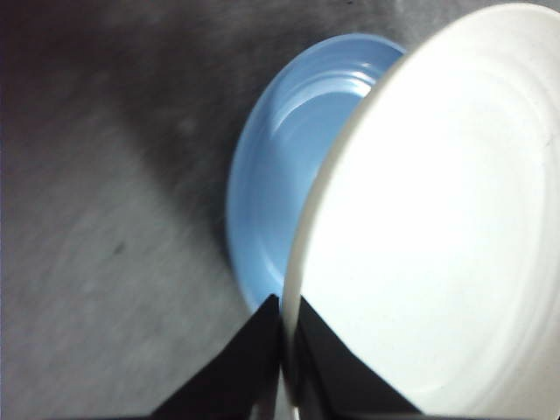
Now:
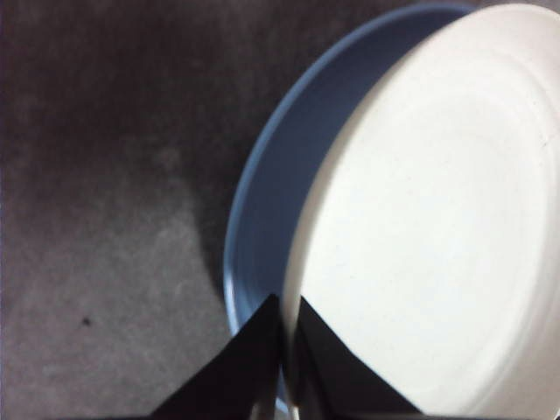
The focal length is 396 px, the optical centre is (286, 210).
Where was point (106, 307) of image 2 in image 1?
[133, 239]
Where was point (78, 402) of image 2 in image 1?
[105, 319]
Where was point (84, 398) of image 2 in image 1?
[110, 316]
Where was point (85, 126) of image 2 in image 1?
[131, 98]
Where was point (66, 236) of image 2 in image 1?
[110, 178]
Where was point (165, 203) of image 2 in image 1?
[181, 161]
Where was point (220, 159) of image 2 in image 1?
[220, 133]
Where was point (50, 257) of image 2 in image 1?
[97, 193]
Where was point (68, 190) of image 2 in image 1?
[115, 143]
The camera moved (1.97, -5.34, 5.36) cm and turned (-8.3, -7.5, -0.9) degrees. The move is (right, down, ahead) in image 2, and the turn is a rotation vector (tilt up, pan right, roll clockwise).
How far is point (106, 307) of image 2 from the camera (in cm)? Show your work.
In image 1: (133, 239)
Lens distortion: small
Without the rotation = (133, 239) rotated by (8.3, 7.5, 0.9) degrees = (190, 180)
Shift in y = 180 - 307 = -127 px
Pixels from centre = 180 - 210 = -30 px
Depth = (focal length × move down - pixels from centre × move ahead) / shift = (396 × (-5.34) - (-30) × 5.36) / (-127) = (-2114.64 - (-160.8)) / (-127) = -1953.84 / (-127) = 15.4 cm
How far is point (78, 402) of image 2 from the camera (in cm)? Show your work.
In image 1: (105, 319)
Lens distortion: small
Without the rotation = (105, 319) rotated by (8.3, 7.5, 0.9) degrees = (167, 253)
Shift in y = 253 - 402 = -149 px
Pixels from centre = 253 - 210 = 43 px
Depth = (focal length × move down - pixels from centre × move ahead) / shift = (396 × (-5.34) - 43 × 5.36) / (-149) = (-2114.64 - 230.48) / (-149) = -2345.12 / (-149) = 15.7 cm
